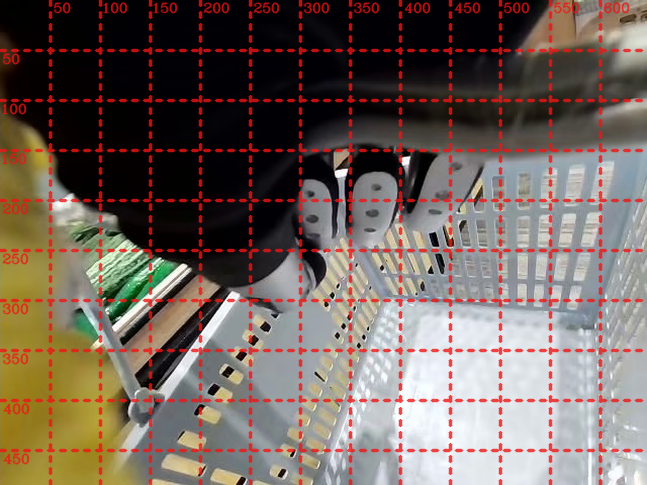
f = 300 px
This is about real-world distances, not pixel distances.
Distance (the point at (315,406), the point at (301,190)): 26.4 centimeters.
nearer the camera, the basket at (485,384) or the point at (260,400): The point at (260,400).
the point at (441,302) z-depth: 35.2 centimeters.
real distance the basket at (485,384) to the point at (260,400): 20.8 centimeters.
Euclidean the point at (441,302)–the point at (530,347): 9.2 centimeters.
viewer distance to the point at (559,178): 20.3 centimeters.
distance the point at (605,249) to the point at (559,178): 6.8 centimeters.
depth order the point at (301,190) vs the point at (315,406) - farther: The point at (315,406).
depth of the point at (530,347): 28.6 centimeters.
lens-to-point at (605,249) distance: 21.9 centimeters.
